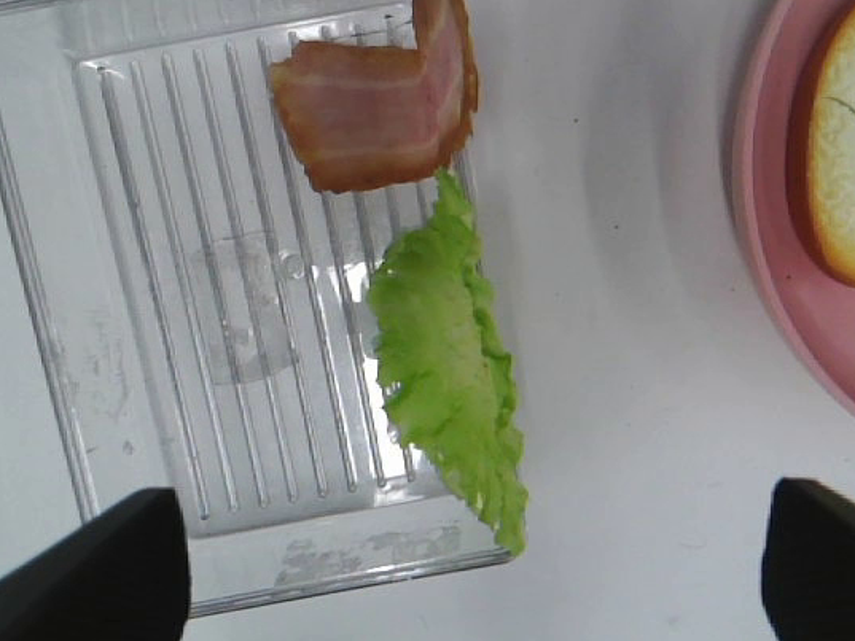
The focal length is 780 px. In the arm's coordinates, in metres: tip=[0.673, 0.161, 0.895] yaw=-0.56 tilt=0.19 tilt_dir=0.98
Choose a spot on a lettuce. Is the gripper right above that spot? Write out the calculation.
Lettuce: at (443, 360)
Going straight down, the gripper lands at: (463, 351)
Gap right in the picture ≈ -0.007 m
Gap up in the picture ≈ -0.004 m
Picture right, in the arm's axes = (cos(yaw), sin(yaw)) = (cos(-0.56), sin(-0.56)) = (0.847, -0.531)
Picture up, in the arm's axes = (-sin(yaw), cos(yaw)) = (0.531, 0.847)
Move = gap right * picture right + gap up * picture up = -0.007 * (0.847, -0.531) + (-0.004) * (0.531, 0.847) = (-0.008, 0.000) m
Target = tip + move = (0.673, 0.161) + (-0.008, 0.000) = (0.665, 0.161) m
Length of the move = sqrt((-0.008)^2 + 0.000^2) = 0.008 m
Lined up (within 0.02 m)? 0.008 < 0.02, so yes
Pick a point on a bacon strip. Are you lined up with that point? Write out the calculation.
Bacon strip: at (373, 116)
Going straight down, the gripper lands at: (463, 351)
Gap right in the picture ≈ -0.031 m
Gap up in the picture ≈ 0.078 m
Picture right, in the arm's axes = (cos(yaw), sin(yaw)) = (cos(-0.56), sin(-0.56)) = (0.847, -0.531)
Picture up, in the arm's axes = (-sin(yaw), cos(yaw)) = (0.531, 0.847)
Move = gap right * picture right + gap up * picture up = -0.031 * (0.847, -0.531) + 0.078 * (0.531, 0.847) = (0.015, 0.083) m
Target = tip + move = (0.673, 0.161) + (0.015, 0.083) = (0.688, 0.244) m
Length of the move = sqrt(0.015^2 + 0.083^2) = 0.084 m
Lined up (within 0.02 m)? 0.084 >= 0.02, so no
